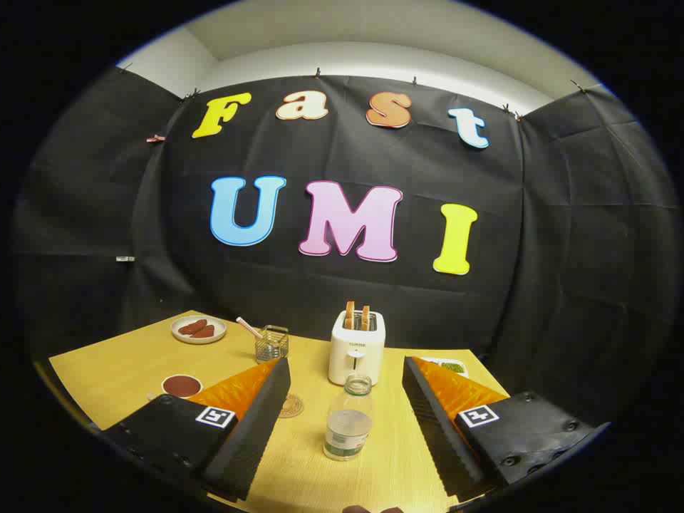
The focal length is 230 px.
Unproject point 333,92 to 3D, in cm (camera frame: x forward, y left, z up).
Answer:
(83.5, 4.6, 88.5)

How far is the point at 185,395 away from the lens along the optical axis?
26.2 centimetres

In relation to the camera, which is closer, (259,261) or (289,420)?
(289,420)

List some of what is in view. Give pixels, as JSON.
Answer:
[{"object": "tabletop", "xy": [122, 370]}]

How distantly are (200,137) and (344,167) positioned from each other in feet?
2.567

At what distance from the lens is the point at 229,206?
0.831 meters

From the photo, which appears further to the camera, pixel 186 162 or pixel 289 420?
pixel 186 162

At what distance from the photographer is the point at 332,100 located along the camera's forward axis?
832 millimetres

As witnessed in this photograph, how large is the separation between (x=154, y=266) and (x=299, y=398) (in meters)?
0.973

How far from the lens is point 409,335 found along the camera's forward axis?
80.3 centimetres

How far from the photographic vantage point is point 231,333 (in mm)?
706

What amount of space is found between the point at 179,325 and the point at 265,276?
0.395 meters

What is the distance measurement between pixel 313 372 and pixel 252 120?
115.5 cm

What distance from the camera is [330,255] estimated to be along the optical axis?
2.665ft

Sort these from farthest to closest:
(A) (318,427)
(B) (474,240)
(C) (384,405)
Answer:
(B) (474,240)
(C) (384,405)
(A) (318,427)

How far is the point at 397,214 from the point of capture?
810 millimetres

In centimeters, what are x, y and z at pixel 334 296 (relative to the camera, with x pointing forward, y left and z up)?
(81.1, 2.7, -15.9)

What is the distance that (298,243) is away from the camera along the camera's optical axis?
32.22 inches
